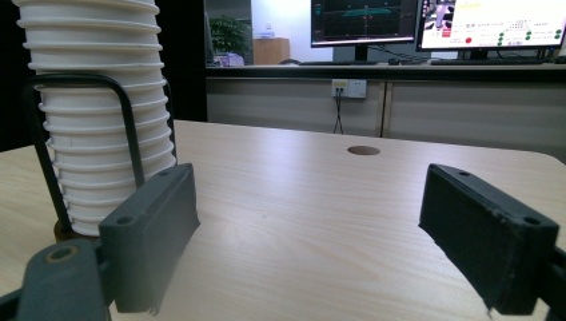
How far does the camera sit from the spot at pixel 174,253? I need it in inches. About 3.1 in from the camera.
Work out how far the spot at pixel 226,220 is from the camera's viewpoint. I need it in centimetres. Somewhere near 26.0 cm.
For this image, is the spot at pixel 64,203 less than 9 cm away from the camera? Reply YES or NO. NO
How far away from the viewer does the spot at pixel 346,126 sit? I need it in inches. The depth is 58.9 in.
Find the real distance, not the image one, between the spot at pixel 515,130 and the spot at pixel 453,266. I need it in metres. Straight line: 1.290 m.
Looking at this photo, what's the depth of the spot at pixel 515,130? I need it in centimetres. Maybe 116.3 cm.
